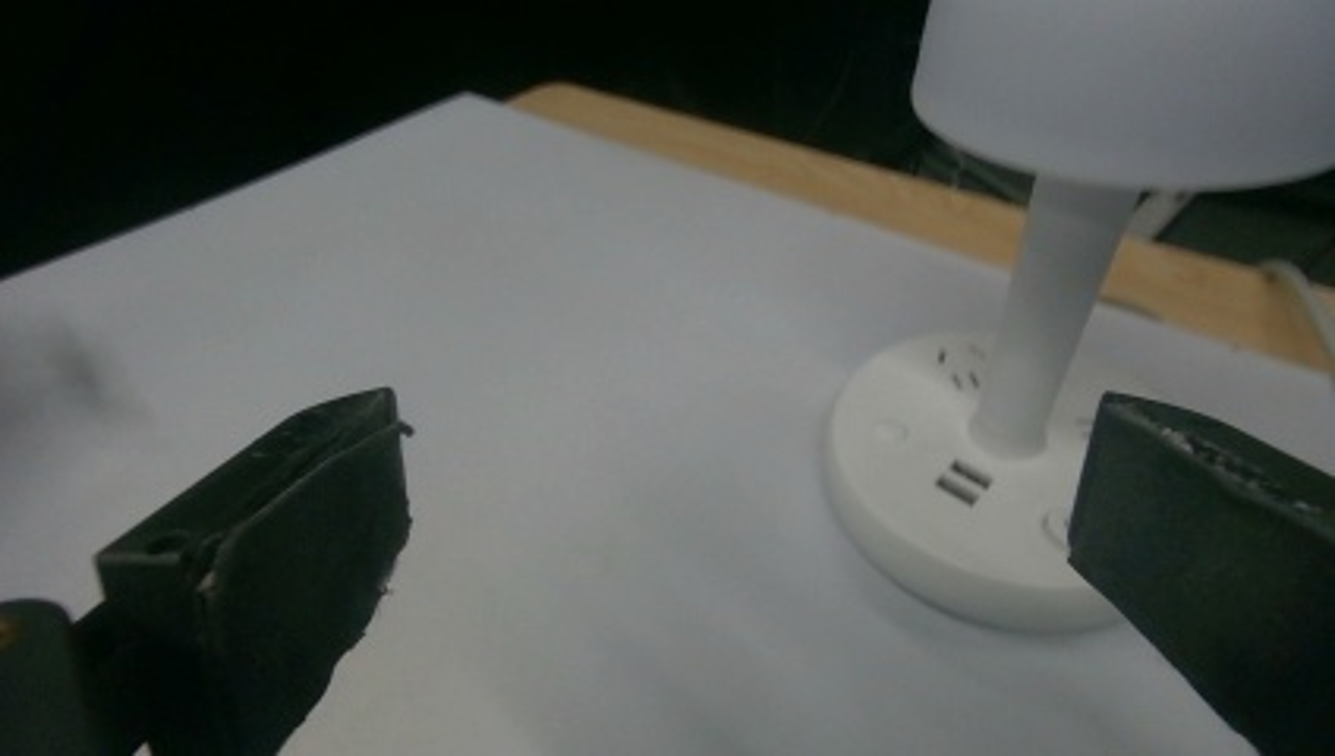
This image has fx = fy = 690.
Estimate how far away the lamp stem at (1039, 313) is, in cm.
17.5
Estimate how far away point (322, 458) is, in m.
0.071
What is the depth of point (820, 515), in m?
0.248
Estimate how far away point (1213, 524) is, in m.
0.068
